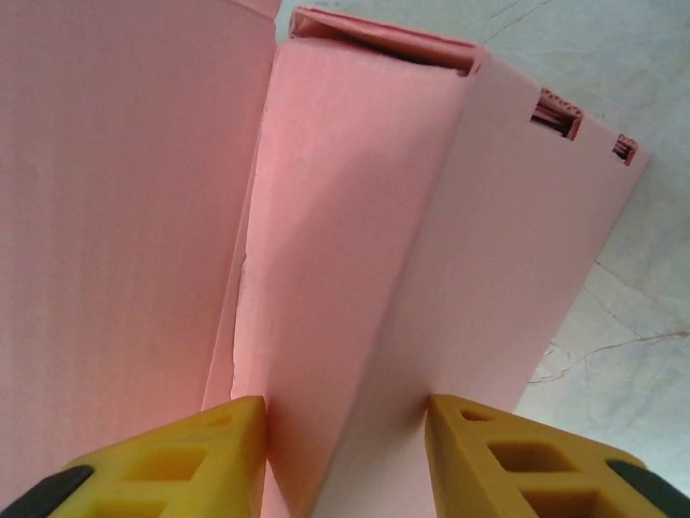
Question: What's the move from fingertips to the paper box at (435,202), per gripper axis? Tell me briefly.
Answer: Approximately 1.2 cm right, 5.3 cm up and 1.0 cm back.

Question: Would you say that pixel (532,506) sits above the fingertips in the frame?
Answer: No.

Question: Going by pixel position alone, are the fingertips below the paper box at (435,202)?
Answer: Yes.

